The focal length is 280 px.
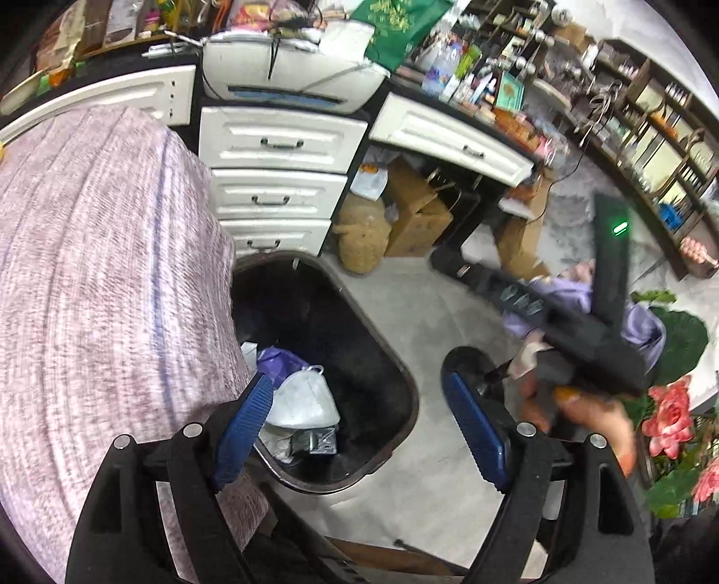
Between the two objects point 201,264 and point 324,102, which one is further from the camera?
point 324,102

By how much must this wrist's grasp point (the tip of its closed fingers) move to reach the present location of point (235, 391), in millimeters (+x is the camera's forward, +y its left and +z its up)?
(1, 67, -13)

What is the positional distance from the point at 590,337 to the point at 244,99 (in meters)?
0.694

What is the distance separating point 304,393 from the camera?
0.436 metres

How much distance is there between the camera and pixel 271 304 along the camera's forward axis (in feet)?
1.479

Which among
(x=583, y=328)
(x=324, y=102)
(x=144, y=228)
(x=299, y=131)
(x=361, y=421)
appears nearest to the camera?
(x=583, y=328)

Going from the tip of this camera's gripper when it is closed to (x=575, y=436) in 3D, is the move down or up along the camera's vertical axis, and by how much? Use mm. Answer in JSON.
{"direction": "down", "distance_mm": 51}

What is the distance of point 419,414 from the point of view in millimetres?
906

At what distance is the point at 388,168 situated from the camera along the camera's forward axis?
1137 mm

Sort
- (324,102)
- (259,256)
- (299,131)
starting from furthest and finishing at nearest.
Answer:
(299,131), (324,102), (259,256)

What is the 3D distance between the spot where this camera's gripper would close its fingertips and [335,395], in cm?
40.2

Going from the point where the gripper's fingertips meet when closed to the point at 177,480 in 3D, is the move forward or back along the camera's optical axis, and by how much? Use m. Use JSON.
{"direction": "back", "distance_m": 0.085}

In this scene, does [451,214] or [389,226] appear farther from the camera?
[451,214]

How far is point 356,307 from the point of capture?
1.223ft

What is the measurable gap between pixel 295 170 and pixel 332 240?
0.446m

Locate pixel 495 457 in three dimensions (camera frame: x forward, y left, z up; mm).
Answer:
(63, -39, -45)

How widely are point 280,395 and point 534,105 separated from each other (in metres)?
1.647

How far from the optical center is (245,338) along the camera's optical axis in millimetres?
503

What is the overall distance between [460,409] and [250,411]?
7.7 centimetres

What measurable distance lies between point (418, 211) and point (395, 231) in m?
0.136

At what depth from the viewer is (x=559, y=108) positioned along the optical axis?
891mm

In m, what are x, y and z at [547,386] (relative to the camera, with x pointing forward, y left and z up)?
(0.145, -0.123, -0.056)

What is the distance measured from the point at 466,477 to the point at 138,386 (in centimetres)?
108.3

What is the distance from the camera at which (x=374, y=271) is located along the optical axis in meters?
1.188

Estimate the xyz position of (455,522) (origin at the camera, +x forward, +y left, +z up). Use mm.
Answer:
(709, -343, -798)

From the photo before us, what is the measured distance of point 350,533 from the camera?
605 millimetres

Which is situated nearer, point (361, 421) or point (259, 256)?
point (259, 256)
